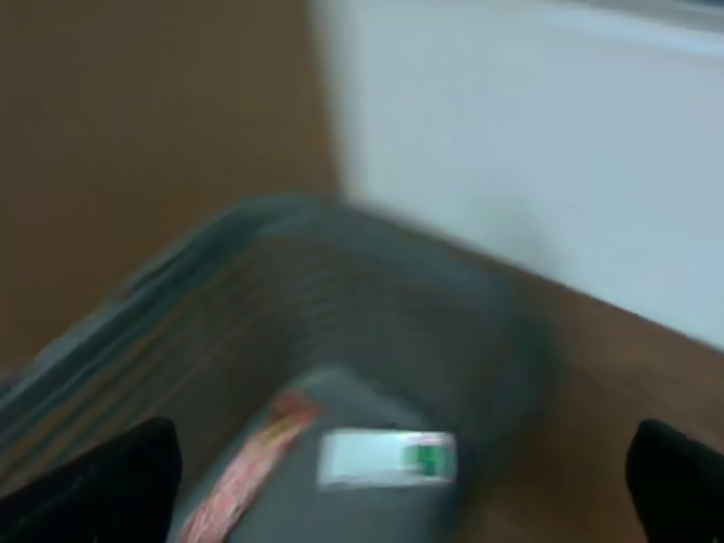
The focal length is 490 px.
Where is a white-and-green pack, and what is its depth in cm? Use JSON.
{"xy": [385, 459], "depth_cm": 51.1}
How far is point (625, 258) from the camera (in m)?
0.622
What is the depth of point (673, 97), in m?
0.470
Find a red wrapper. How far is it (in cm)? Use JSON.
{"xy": [254, 451], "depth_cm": 52.5}
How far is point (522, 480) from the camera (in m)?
0.537
